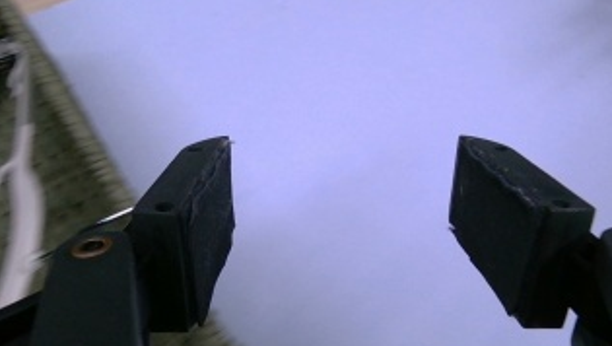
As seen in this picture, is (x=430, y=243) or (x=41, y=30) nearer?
(x=430, y=243)

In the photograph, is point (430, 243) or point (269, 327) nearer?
point (269, 327)

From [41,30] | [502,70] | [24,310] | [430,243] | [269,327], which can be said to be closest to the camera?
[24,310]

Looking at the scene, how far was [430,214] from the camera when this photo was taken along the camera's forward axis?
0.284m

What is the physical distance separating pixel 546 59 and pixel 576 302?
353 mm

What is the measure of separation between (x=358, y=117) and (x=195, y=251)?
10.31 inches

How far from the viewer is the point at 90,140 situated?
0.554ft

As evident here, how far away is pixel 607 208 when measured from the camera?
28.5cm

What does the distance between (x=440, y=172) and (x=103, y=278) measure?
0.879 ft

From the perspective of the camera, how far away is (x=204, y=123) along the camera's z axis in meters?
0.325

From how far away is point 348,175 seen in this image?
300 millimetres

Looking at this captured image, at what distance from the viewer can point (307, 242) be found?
0.274 meters

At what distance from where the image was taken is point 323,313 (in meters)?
0.250

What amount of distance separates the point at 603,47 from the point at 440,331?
0.308m

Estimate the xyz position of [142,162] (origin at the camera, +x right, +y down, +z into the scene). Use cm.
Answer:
(-11.7, -0.8, 30.6)

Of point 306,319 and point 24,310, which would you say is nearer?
point 24,310

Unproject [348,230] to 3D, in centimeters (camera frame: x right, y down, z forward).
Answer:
(2.8, 3.8, 27.8)

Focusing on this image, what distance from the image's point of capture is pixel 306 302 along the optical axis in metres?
0.253

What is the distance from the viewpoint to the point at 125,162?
12.05 inches

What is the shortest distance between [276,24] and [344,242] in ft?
0.719

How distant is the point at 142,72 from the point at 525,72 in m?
0.324

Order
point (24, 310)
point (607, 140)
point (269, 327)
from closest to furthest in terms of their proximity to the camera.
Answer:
point (24, 310)
point (269, 327)
point (607, 140)

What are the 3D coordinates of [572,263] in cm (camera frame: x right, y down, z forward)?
(4.9, 1.7, 7.6)
